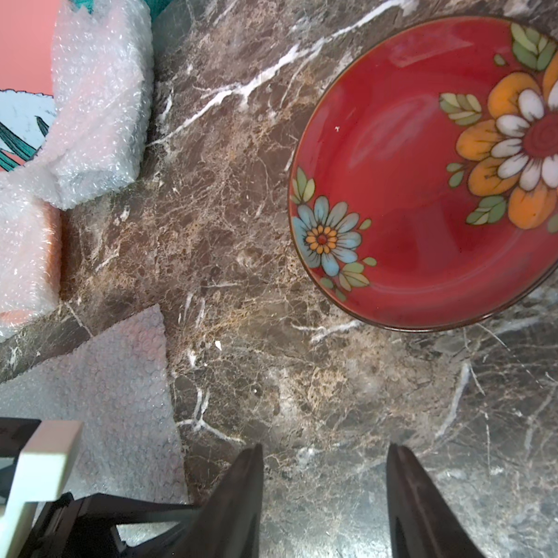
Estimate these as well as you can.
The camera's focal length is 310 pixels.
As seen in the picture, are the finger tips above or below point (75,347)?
below

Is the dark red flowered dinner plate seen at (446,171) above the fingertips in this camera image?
yes

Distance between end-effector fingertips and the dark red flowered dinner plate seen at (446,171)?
156mm

